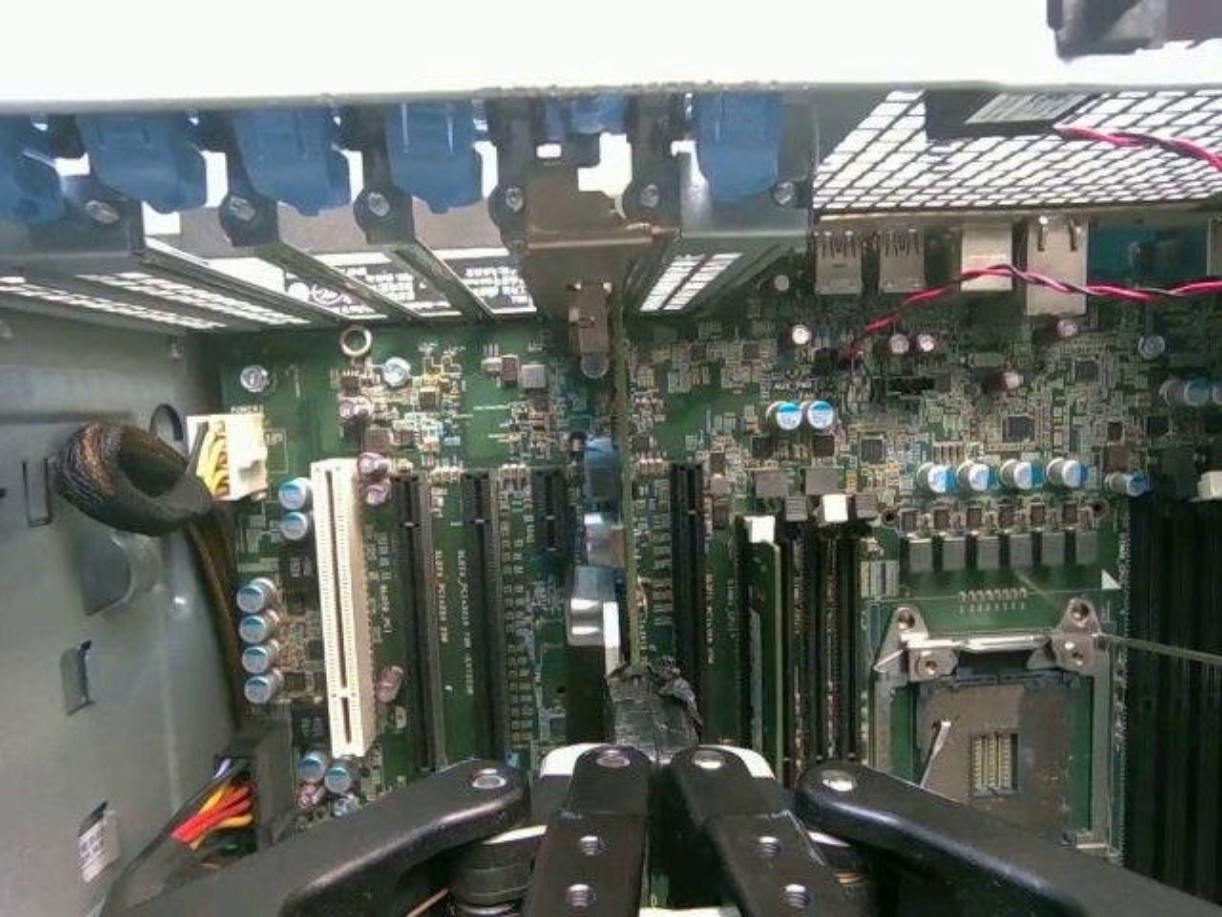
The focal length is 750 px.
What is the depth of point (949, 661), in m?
0.23
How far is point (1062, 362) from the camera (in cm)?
22.8
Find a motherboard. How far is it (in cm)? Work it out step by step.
Location: (863, 554)
Endpoints: (239, 527), (1127, 565)
Apparent span = sqrt((1127 - 239)**2 + (565 - 527)**2) = 889 px
True span ~ 27.3 cm
Depth = focal length * true span / apparent span = 750 * 27.3 / 889 = 23.0 cm
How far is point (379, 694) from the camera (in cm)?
22.4
